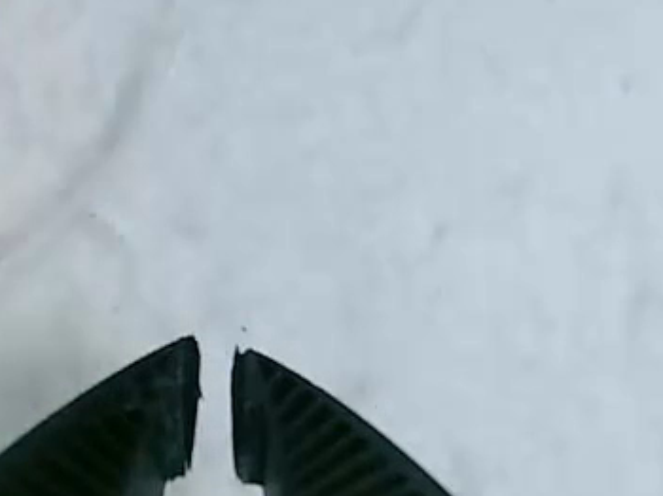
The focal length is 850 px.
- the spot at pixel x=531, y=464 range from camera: 0.175 m
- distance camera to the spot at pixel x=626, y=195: 0.214 m
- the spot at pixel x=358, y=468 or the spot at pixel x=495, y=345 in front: the spot at pixel x=358, y=468
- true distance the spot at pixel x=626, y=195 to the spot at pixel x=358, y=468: 0.134 m
